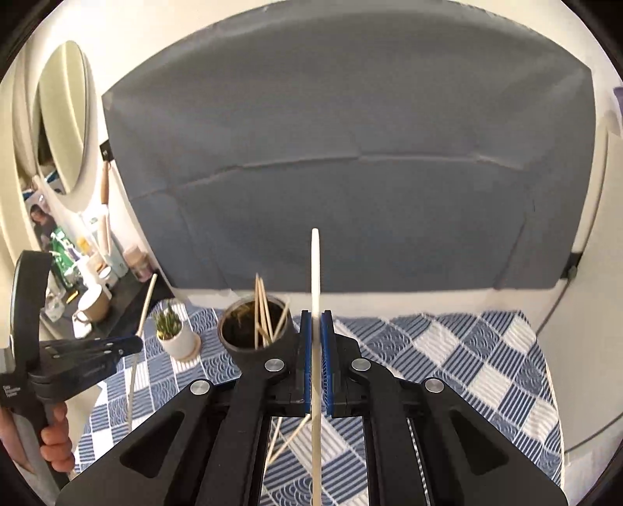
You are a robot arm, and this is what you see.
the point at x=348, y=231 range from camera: 45.0 centimetres.
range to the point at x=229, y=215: 47.3 centimetres.
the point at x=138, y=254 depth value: 57.2 centimetres.
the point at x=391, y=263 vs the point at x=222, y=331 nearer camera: The point at x=222, y=331.
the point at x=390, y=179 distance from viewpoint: 37.4 centimetres.
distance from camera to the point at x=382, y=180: 37.9 centimetres.
